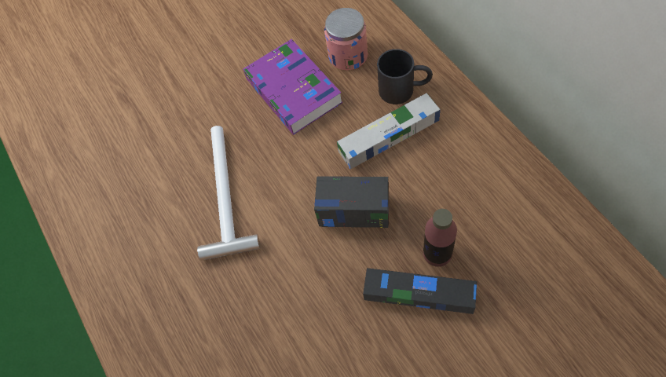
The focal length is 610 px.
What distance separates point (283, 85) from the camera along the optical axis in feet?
4.091

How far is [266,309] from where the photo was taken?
3.518 ft

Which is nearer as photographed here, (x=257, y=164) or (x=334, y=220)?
(x=334, y=220)

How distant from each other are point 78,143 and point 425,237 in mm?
750

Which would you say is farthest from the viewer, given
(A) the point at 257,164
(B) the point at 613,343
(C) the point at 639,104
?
(A) the point at 257,164

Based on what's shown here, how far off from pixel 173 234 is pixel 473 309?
1.848 feet

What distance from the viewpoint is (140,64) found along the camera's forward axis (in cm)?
135.6

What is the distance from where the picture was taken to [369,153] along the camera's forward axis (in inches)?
46.11

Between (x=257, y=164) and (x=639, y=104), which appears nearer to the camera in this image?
(x=639, y=104)

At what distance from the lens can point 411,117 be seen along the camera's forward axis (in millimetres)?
1176

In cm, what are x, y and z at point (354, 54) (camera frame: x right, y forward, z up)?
(4.4, 124.6, 27.2)

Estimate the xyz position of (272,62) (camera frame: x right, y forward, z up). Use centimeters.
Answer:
(-12.5, 127.7, 26.2)

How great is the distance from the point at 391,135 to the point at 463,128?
0.494 ft

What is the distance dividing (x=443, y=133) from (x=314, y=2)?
1.471 ft

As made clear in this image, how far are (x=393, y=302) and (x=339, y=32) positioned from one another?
0.533 m

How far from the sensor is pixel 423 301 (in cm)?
101.5

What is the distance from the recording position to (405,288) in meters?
1.027

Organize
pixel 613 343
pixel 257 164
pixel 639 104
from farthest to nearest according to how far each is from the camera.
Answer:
1. pixel 257 164
2. pixel 639 104
3. pixel 613 343

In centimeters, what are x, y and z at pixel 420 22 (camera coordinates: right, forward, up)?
(23.4, 164.1, 44.4)

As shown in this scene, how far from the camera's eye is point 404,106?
3.902 ft

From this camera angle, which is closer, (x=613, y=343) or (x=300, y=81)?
(x=613, y=343)

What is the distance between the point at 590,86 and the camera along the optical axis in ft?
3.827

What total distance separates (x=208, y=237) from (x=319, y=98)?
348mm
